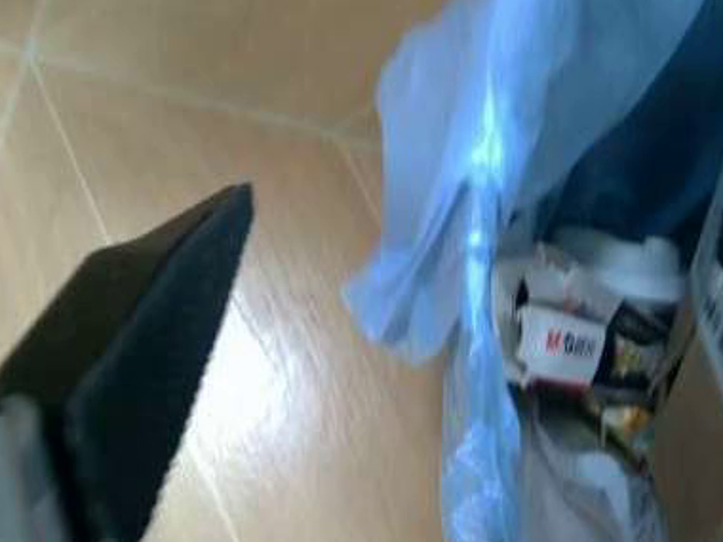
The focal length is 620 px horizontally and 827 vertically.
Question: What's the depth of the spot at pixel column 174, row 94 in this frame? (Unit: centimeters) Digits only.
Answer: 37.4

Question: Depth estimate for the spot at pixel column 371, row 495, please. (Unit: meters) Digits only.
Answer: 0.333

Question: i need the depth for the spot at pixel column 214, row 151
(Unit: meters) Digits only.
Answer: 0.368

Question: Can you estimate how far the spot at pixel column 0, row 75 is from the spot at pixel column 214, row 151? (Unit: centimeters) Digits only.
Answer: 13.0

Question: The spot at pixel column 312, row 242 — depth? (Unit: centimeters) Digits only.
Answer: 35.7

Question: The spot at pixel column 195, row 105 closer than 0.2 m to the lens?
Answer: no

